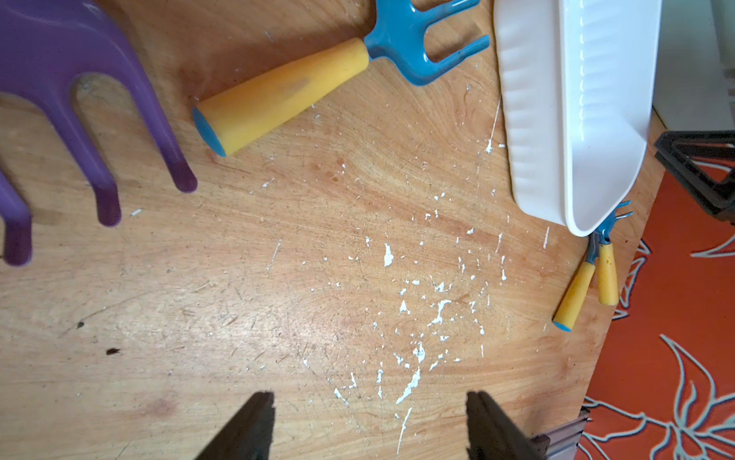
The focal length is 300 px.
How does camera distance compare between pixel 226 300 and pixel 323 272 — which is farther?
pixel 323 272

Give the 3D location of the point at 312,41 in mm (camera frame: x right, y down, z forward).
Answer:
(-33, -104, 180)

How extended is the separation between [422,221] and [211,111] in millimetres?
176

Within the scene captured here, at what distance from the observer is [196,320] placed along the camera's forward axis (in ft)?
0.576

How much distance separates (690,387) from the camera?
569mm

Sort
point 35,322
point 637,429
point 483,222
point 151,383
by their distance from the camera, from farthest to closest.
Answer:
point 637,429 > point 483,222 > point 151,383 > point 35,322

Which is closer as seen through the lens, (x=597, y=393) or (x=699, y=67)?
(x=699, y=67)

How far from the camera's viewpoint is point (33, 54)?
0.117 m

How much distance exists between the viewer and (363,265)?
0.234m

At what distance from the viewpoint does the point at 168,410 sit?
0.177 m

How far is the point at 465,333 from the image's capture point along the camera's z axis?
13.00 inches

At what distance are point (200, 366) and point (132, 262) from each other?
0.235 ft

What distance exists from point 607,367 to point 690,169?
540 mm

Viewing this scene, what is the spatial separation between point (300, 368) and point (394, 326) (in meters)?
0.088

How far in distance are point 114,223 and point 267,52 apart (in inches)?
4.48

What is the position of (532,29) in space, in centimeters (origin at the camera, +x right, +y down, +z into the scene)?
(12.4, -14.1, 22.8)

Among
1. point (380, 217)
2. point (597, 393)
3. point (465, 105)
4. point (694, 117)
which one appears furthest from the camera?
point (597, 393)

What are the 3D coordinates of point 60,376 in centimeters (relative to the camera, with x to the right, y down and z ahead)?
(-15.2, 6.7, 14.6)

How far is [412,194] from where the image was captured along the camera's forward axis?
247mm

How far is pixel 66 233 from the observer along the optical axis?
0.137m

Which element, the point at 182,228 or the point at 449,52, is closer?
the point at 182,228

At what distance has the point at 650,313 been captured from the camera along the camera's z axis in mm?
631

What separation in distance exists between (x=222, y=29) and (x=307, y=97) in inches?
1.99
